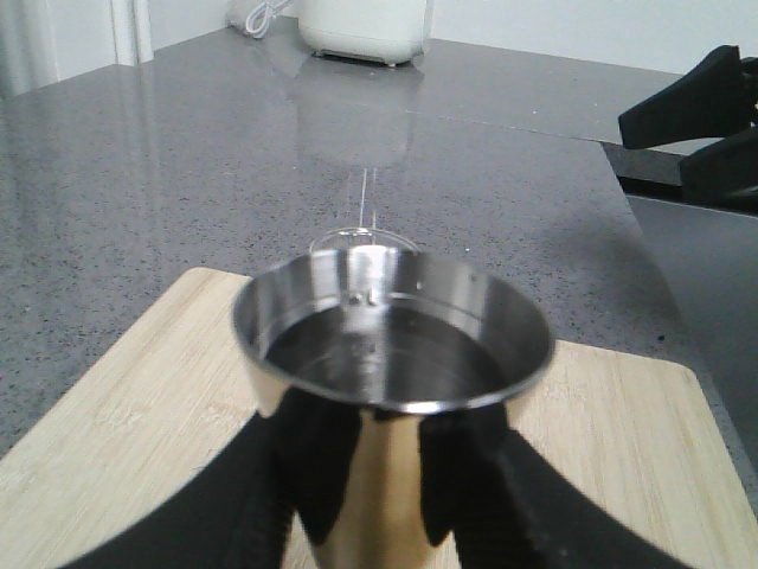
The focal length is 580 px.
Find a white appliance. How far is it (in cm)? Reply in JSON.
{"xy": [374, 30], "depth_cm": 88.7}
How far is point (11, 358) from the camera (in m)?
0.278
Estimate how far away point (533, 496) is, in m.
0.077
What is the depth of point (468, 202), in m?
0.508
